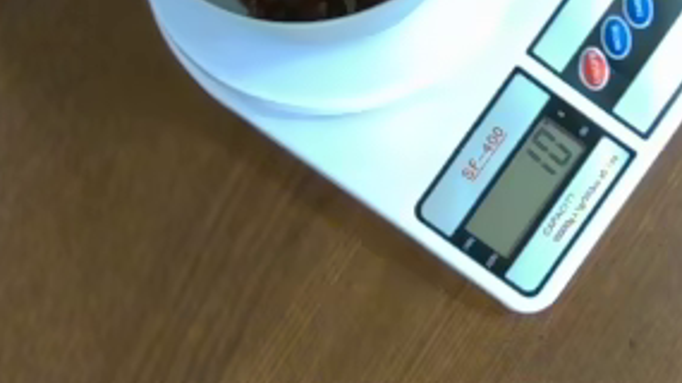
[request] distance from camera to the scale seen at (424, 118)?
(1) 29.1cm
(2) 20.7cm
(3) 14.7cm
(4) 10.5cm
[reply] (1)
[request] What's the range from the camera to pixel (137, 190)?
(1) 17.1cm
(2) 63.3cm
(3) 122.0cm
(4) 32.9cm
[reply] (4)
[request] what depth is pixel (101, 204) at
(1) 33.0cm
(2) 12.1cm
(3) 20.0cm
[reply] (1)
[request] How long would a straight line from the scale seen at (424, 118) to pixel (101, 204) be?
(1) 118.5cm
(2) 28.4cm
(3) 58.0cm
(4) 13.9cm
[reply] (4)
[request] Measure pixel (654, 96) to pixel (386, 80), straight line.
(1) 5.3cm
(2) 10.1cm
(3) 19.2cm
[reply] (2)
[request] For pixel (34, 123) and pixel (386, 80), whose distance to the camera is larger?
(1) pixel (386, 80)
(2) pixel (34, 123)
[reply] (2)
